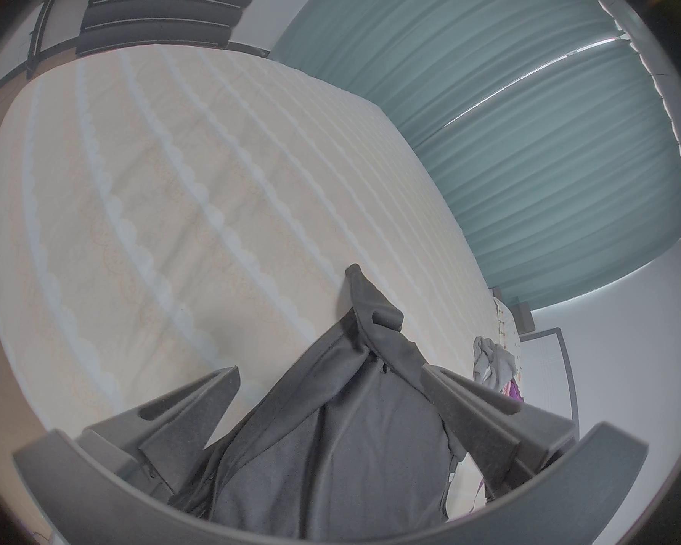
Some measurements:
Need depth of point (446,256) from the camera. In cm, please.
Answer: 61.3 centimeters
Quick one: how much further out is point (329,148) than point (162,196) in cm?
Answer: 21.5 centimeters
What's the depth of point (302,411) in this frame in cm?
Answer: 14.9 centimeters
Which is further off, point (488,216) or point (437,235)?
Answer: point (488,216)
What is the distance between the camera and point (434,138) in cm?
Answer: 114.8 centimeters
